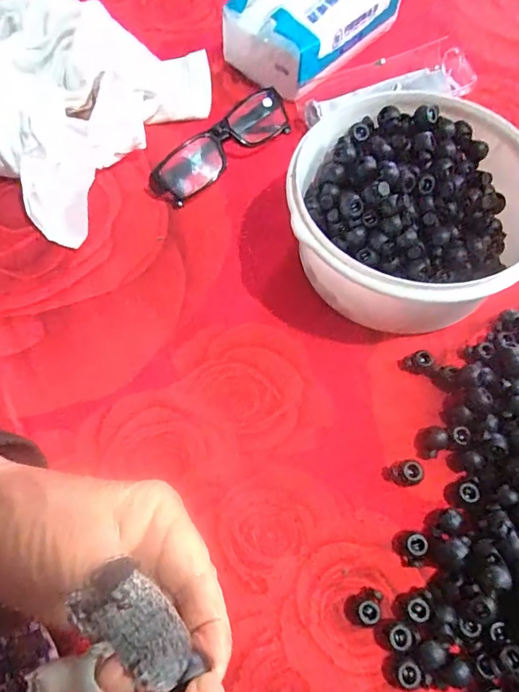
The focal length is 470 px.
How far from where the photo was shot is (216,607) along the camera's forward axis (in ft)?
0.60

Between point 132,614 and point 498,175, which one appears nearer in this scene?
point 132,614

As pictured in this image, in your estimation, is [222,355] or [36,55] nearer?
[222,355]

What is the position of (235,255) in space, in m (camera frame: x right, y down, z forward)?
(-0.019, -0.069, 0.371)

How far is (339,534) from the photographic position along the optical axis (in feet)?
0.91

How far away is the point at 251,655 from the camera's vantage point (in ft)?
0.81

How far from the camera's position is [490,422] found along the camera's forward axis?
0.944 ft

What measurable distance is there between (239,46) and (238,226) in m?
0.17

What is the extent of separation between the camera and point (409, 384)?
12.53 inches

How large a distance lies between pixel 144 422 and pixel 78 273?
130 mm

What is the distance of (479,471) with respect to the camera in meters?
0.28

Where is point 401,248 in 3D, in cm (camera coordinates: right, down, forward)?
(9.9, -6.7, 32.6)

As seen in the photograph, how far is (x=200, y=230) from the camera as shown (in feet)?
1.25

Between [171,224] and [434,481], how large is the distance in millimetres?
271

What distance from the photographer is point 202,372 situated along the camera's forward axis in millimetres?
326

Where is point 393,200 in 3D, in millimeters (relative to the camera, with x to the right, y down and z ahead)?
(88, -96, 312)

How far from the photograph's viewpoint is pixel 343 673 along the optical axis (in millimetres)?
246

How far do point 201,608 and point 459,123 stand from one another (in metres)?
0.34

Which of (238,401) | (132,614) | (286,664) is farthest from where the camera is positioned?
(238,401)

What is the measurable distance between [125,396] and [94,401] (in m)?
0.02

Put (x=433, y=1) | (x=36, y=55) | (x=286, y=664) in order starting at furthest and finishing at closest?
1. (x=433, y=1)
2. (x=36, y=55)
3. (x=286, y=664)

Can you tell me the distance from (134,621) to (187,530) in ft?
0.14

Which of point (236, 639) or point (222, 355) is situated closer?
point (236, 639)
